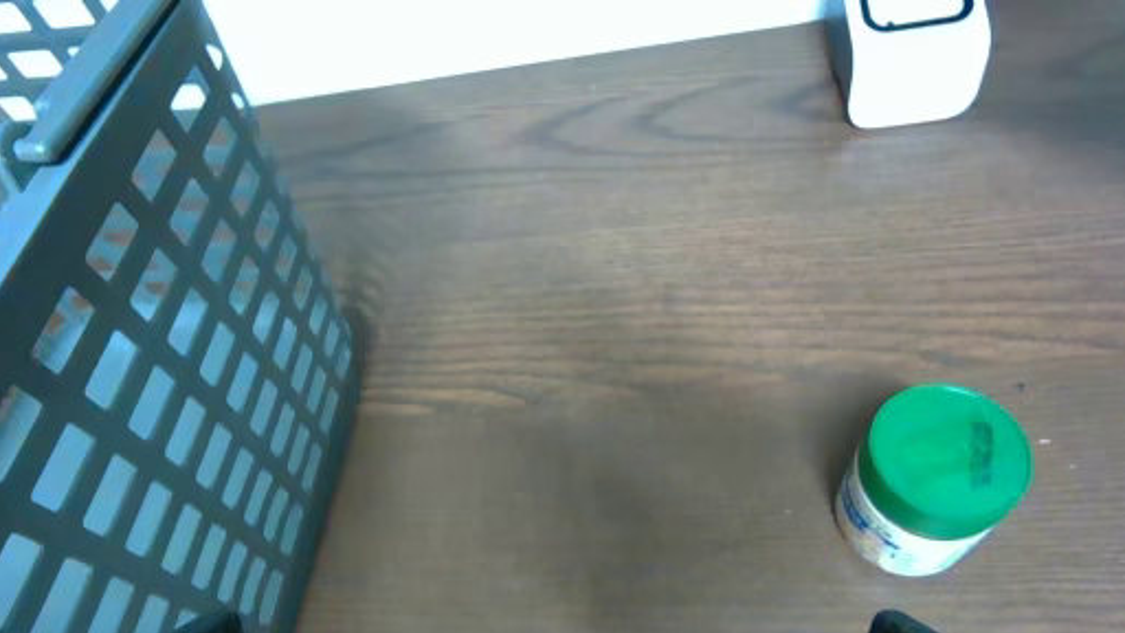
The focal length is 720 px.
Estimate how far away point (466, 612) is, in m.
0.391
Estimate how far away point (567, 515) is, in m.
0.410
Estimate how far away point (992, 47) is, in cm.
53.9
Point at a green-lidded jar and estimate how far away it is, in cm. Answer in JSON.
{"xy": [934, 482], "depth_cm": 29.7}
